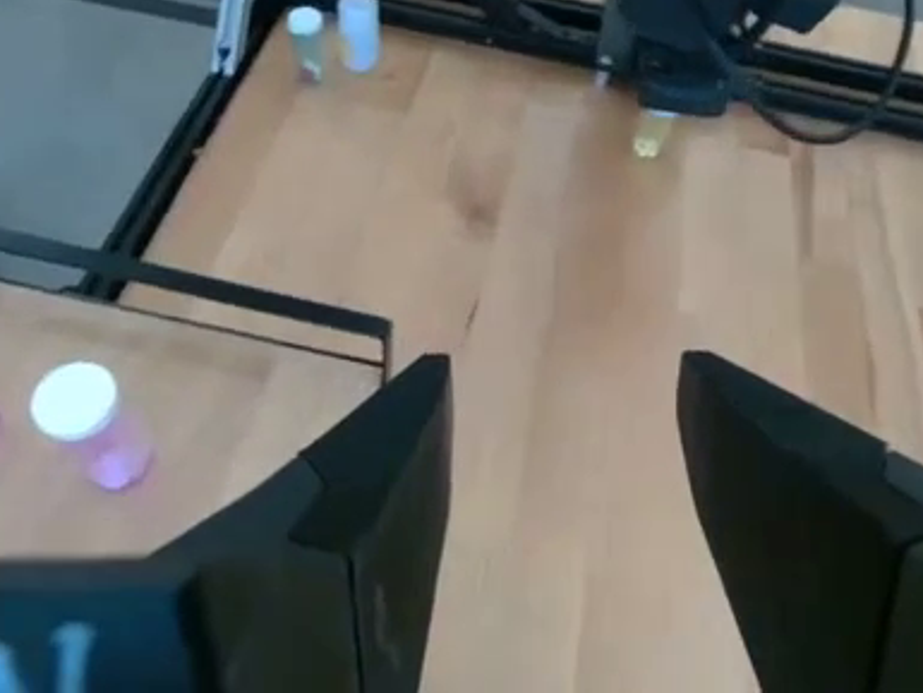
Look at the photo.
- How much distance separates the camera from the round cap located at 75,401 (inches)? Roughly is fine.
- 10 in.
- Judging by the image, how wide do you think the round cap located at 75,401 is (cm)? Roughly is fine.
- 3 cm.
